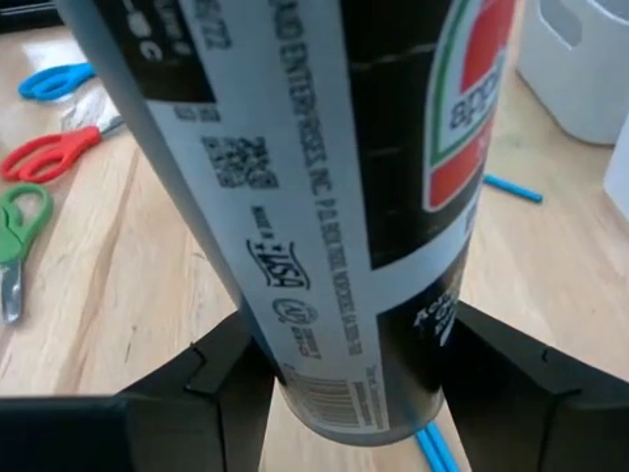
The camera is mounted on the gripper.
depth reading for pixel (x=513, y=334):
80 mm
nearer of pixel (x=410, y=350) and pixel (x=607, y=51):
pixel (x=410, y=350)
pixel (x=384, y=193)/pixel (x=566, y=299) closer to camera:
pixel (x=384, y=193)
